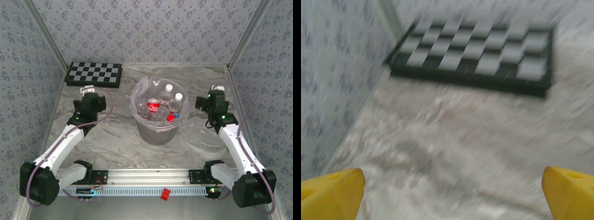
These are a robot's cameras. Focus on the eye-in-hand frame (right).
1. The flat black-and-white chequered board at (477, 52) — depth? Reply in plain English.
About 38.1 cm from the camera.
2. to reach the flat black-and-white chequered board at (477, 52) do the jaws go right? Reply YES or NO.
YES
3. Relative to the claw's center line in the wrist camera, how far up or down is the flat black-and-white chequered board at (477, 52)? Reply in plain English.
About 1.7 cm up.
